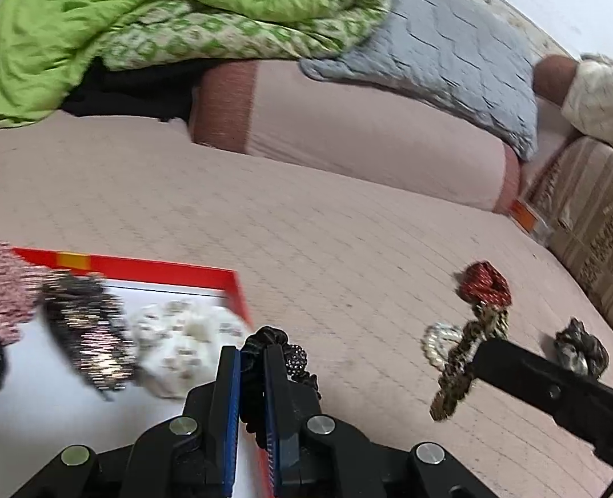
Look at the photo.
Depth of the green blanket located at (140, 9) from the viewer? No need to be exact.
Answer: It's about 0.50 m away.
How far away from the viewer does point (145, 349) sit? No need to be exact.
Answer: Close to 0.18 m.
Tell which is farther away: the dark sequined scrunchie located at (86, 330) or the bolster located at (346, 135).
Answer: Looks like the bolster.
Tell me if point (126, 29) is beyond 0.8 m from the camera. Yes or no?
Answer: no
